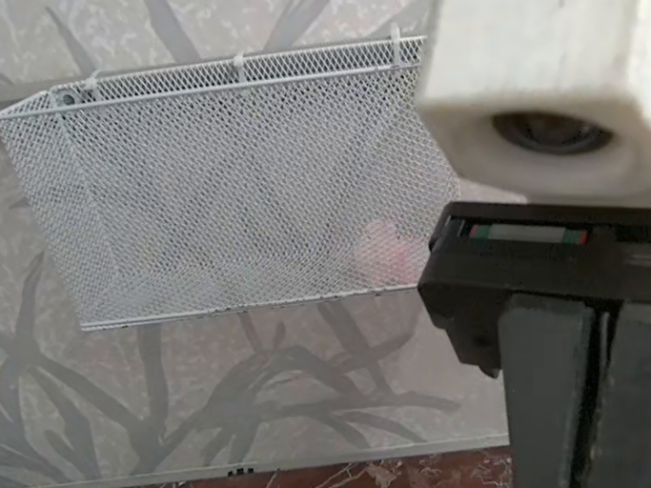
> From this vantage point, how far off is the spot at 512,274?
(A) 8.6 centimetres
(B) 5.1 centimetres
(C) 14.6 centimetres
(C) 14.6 centimetres
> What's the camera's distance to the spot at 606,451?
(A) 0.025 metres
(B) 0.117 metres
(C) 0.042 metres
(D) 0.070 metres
(B) 0.117 metres
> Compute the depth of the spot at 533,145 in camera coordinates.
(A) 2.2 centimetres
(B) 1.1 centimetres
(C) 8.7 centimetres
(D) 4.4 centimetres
(C) 8.7 centimetres
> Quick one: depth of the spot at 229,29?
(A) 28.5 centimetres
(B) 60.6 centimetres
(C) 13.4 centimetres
(B) 60.6 centimetres
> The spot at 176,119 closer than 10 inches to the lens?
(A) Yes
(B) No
(B) No
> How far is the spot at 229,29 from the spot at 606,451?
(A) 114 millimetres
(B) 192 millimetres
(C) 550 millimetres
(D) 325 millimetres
(C) 550 millimetres
